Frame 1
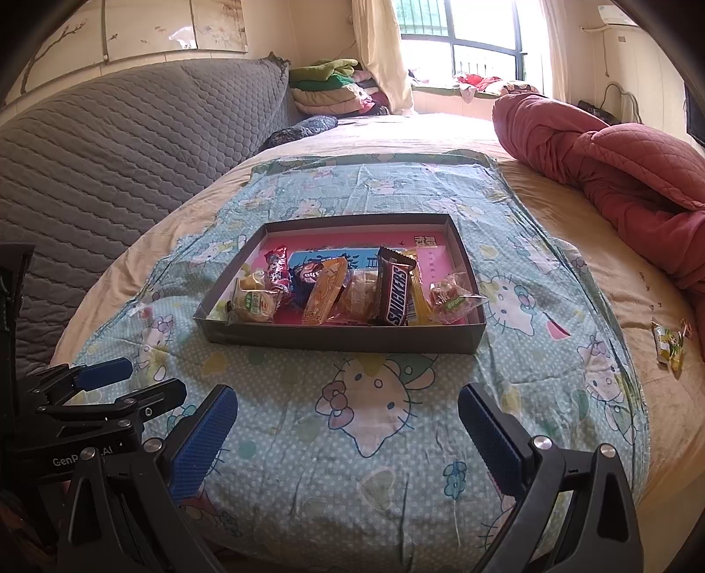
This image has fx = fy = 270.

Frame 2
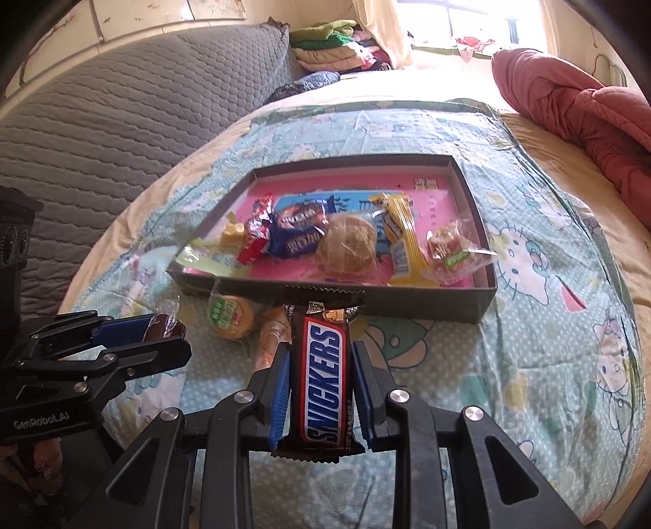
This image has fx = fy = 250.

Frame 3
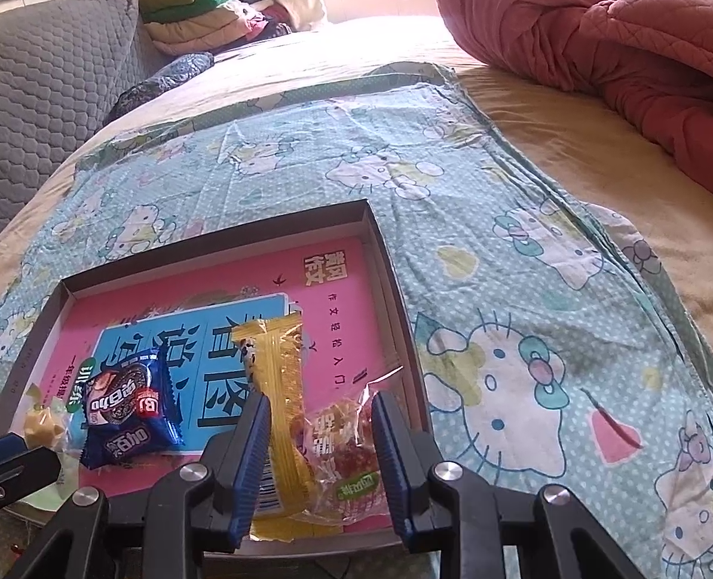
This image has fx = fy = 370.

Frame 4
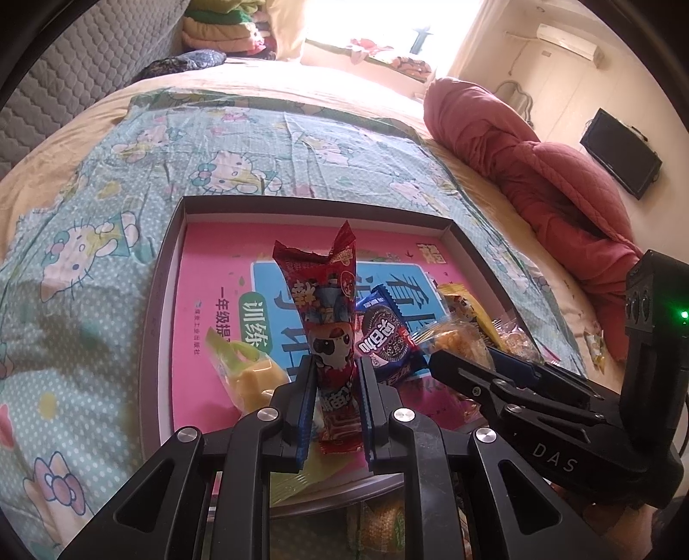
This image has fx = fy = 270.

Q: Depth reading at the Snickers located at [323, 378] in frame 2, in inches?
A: Roughly 3.9 inches from the viewpoint.
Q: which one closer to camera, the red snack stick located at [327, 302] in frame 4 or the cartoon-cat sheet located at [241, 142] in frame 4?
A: That would be the red snack stick.
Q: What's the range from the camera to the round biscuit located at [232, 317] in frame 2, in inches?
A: Roughly 7.2 inches from the viewpoint.
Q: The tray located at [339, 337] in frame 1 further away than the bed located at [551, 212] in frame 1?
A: no
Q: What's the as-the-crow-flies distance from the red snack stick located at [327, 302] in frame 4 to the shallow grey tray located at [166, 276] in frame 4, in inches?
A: My estimate is 4.8 inches.
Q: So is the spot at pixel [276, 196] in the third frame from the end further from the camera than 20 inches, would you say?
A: no
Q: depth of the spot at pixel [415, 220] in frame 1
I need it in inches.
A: About 15.2 inches.
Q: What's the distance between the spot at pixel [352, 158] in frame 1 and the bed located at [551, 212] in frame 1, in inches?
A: Around 21.0 inches.
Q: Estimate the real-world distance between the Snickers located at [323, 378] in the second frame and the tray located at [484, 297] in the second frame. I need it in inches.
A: Straight line: 4.7 inches.
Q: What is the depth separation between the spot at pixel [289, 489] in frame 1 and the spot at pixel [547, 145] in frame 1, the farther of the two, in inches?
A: About 13.1 inches.
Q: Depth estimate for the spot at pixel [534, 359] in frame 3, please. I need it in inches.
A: Somewhere near 7.7 inches.
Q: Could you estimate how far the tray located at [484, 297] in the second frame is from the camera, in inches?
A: That's 5.5 inches.
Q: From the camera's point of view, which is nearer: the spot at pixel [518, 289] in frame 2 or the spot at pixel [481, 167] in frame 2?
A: The spot at pixel [518, 289] in frame 2 is nearer the lens.
